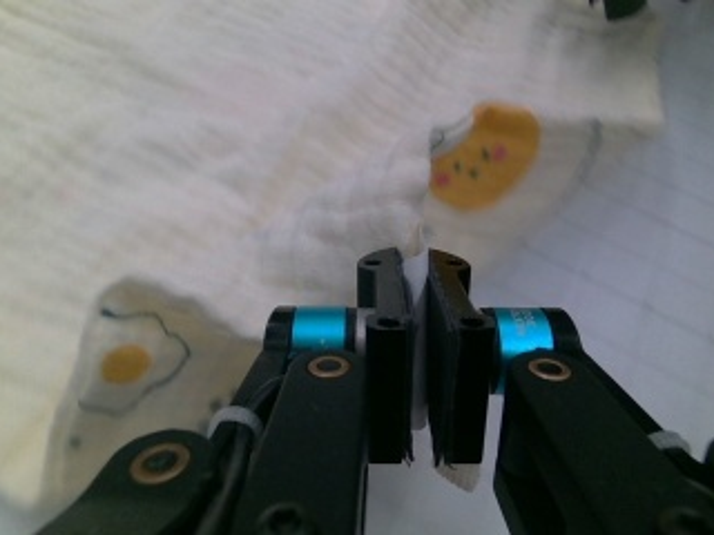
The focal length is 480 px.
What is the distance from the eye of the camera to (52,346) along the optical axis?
0.485 feet

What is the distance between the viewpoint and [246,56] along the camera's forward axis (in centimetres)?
21.8

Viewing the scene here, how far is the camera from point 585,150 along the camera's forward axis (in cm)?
20.3

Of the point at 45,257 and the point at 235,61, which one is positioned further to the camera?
the point at 235,61

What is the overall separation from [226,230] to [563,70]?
0.17 meters

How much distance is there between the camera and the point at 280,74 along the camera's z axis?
0.703 feet

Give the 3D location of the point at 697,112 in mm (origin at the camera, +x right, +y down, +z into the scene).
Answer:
(159, -72, 222)

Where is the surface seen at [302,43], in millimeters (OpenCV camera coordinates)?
(-25, -104, 224)

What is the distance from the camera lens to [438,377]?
8.5cm

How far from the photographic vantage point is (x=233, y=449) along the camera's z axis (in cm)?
6.2

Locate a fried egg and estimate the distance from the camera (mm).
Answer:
(128, 362), 124 mm

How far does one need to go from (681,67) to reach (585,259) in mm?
135

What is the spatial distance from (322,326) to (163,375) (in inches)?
2.31

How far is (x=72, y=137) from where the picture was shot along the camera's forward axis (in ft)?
0.60

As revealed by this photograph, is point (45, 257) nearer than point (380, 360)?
No

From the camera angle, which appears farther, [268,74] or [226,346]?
[268,74]

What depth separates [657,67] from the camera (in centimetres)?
23.1

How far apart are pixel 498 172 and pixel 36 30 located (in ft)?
0.69

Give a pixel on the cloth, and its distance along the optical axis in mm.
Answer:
[224, 143], 191 mm
